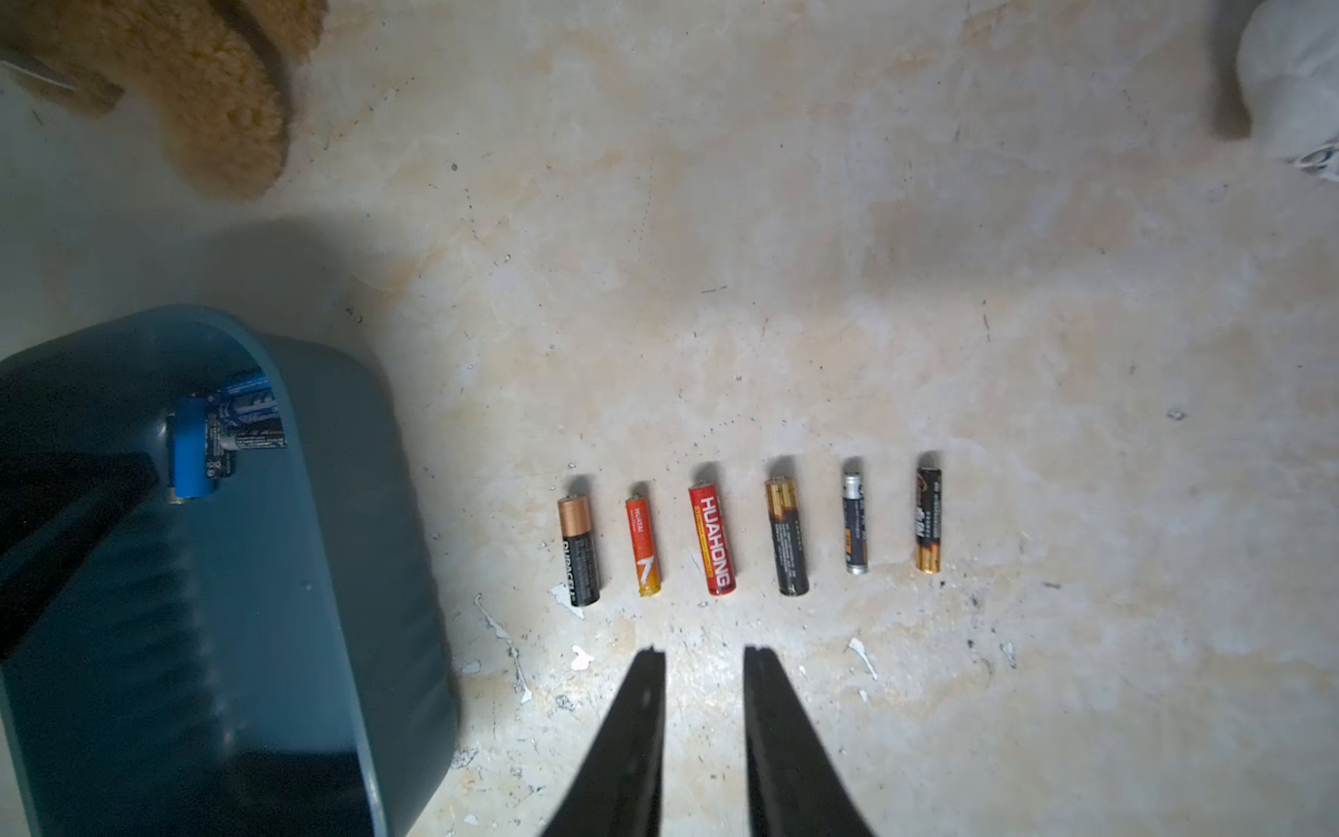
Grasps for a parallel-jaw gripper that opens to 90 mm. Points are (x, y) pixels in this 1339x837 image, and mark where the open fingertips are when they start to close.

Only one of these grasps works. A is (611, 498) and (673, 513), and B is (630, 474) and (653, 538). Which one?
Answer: A

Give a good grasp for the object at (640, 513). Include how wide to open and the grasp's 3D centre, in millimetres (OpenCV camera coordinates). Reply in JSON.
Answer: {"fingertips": [[619, 547], [671, 534]], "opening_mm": 26, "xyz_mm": [-17, 59, 229]}

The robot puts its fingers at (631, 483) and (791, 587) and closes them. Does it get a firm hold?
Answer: No

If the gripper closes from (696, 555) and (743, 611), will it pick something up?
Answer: No

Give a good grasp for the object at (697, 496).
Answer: [[677, 540], [748, 526]]

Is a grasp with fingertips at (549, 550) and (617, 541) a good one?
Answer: Yes

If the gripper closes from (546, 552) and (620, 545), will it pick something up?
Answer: Yes

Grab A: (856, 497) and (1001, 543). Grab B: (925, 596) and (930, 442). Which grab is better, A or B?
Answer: B

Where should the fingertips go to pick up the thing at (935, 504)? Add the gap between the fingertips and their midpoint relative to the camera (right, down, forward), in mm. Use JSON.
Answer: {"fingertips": [[889, 519], [961, 520]], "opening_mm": 31, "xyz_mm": [111, 46, 214]}

